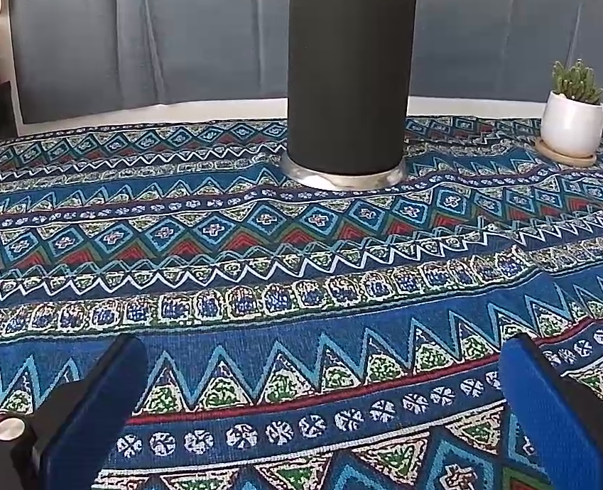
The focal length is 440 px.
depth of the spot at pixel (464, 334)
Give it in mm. 210 mm
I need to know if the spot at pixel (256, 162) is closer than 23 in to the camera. yes
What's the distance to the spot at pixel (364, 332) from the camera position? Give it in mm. 214 mm
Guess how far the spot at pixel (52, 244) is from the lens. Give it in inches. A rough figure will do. 11 in
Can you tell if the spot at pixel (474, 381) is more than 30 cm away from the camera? no
